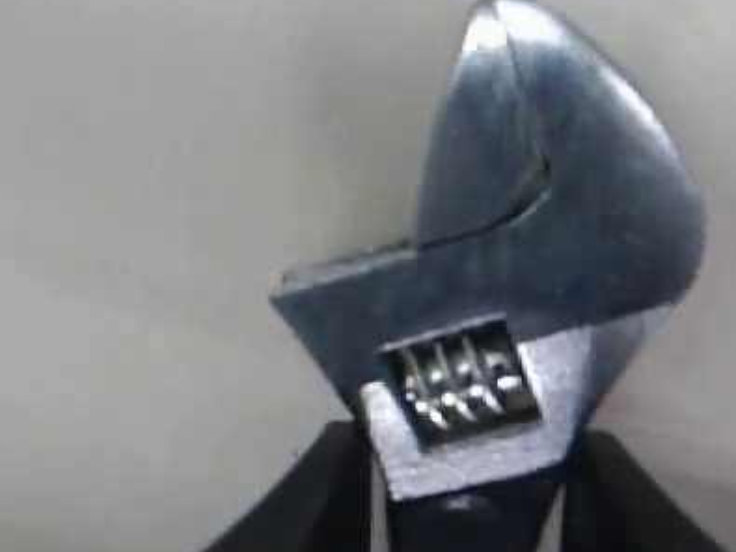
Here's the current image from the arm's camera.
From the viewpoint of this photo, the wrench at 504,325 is 11.0 cm away.
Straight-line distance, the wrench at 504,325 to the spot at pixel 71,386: 6.4 cm.
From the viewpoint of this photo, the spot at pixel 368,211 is 12.4 cm away.
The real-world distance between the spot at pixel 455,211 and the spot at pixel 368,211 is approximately 1.8 cm.
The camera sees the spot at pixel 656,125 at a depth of 10.4 cm.
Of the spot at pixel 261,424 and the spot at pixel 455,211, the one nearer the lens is the spot at pixel 455,211.
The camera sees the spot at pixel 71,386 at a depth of 13.5 cm.
